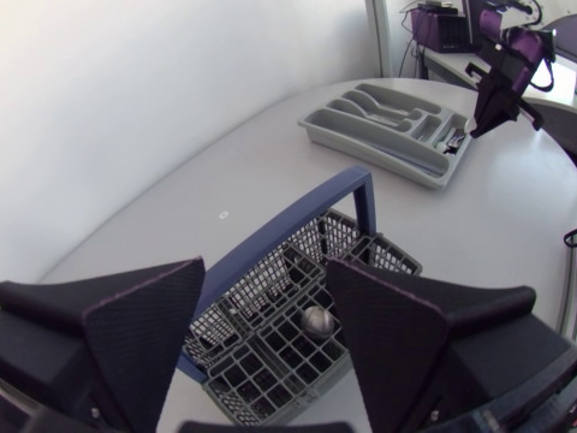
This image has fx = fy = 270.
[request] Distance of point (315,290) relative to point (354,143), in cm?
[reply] 35.6 centimeters
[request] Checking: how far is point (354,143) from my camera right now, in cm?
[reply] Close to 51.5 centimeters.
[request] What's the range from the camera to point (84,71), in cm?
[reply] Estimated at 40.8 centimeters.
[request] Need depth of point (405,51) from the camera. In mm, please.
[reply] Close to 1213 millimeters.
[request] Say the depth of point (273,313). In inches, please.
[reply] Around 9.4 inches.
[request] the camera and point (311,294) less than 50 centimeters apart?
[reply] Yes
